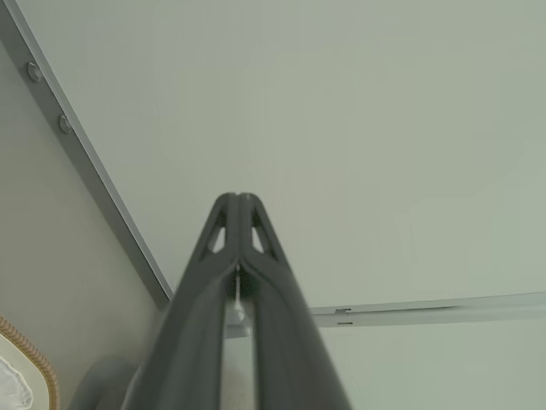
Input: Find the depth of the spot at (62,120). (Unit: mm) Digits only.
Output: 686
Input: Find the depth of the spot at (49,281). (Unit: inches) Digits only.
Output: 24.5
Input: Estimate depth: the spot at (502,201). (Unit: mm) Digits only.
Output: 675
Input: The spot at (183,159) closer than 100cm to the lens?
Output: Yes.
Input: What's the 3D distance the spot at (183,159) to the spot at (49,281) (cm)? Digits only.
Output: 32.5
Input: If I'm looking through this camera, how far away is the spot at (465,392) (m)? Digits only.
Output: 1.095
